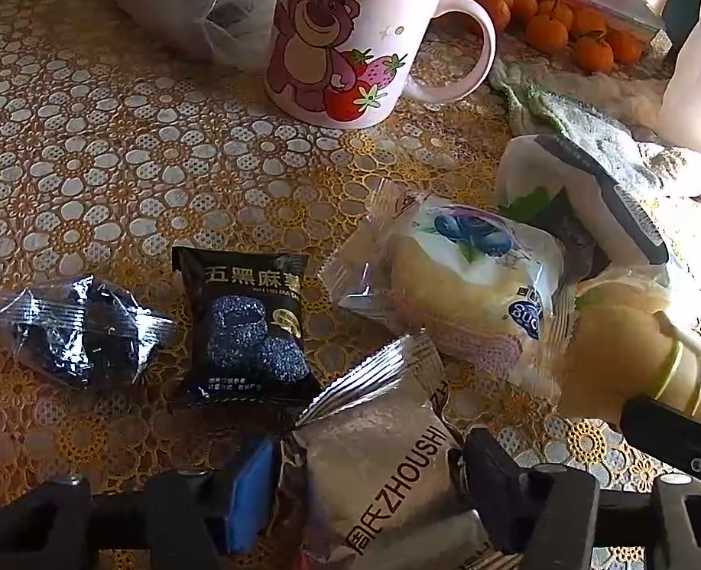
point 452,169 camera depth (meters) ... 0.309
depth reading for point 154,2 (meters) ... 0.292
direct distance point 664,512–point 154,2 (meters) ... 0.337
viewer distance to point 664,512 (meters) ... 0.075
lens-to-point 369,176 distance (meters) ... 0.290
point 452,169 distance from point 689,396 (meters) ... 0.178
